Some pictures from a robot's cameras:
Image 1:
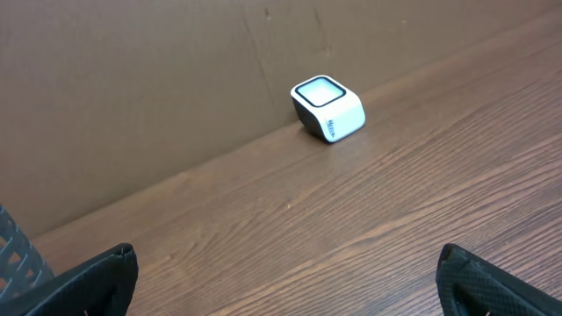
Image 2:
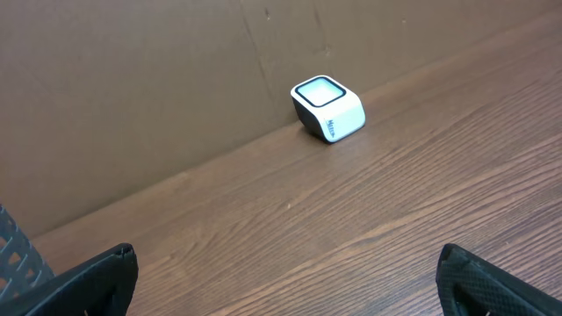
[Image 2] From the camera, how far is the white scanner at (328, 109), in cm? I'd say 49.3 centimetres.
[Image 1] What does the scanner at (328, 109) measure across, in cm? 10.9 centimetres
